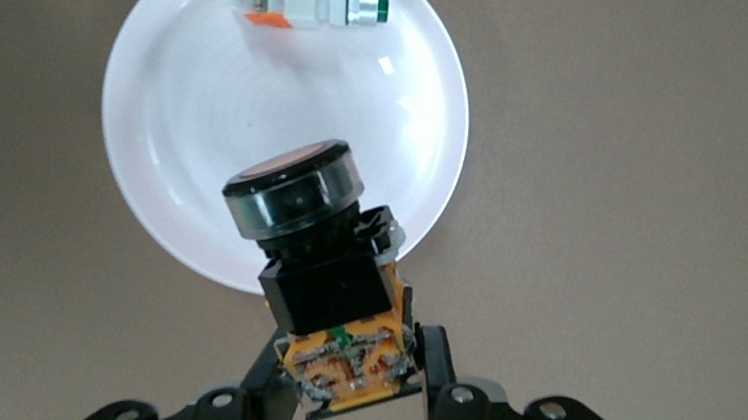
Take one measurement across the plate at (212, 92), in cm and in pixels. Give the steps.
Physical span ~ 18.5 cm
Opposite edges: (108, 152), (458, 59)
Apparent span = sqrt((458 - 108)**2 + (152 - 59)**2) = 362 px
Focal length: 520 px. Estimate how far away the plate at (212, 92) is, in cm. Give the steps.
Distance = focal length * physical span / apparent span = 520 * 18.5 / 362 = 26.6 cm
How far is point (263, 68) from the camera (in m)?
0.27
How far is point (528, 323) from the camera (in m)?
0.30
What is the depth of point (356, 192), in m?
0.14
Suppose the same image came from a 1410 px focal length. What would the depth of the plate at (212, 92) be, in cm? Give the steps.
Distance = focal length * physical span / apparent span = 1410 * 18.5 / 362 = 72.1 cm
